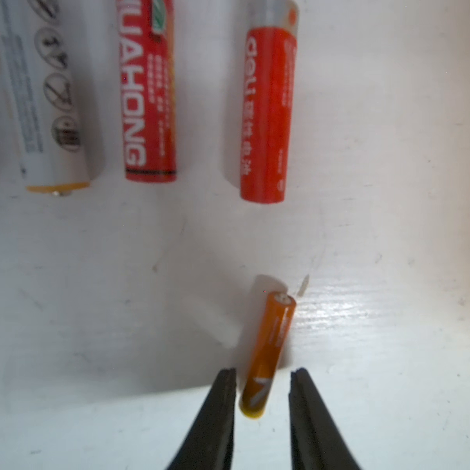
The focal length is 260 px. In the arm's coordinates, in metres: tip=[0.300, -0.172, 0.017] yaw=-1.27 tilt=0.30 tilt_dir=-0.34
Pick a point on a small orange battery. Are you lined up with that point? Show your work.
Small orange battery: pixel (270, 338)
Where the gripper would land: (265, 379)
Offset right in the image ≈ 0.002 m
Offset up in the image ≈ 0.017 m
Image right, in the arm's axes = (cos(yaw), sin(yaw)) = (cos(-1.27), sin(-1.27)) = (0.296, -0.955)
Image up, in the arm's axes = (-sin(yaw), cos(yaw)) = (0.955, 0.296)
Move = offset right * image right + offset up * image up = 0.002 * (0.296, -0.955) + 0.017 * (0.955, 0.296) = (0.017, 0.003) m
Goal = tip + move = (0.300, -0.172) + (0.017, 0.003) = (0.317, -0.169) m
Distance to move = sqrt(0.017^2 + 0.003^2) = 0.017 m
Lined up (within 0.02 m)? 0.017 < 0.02, so yes
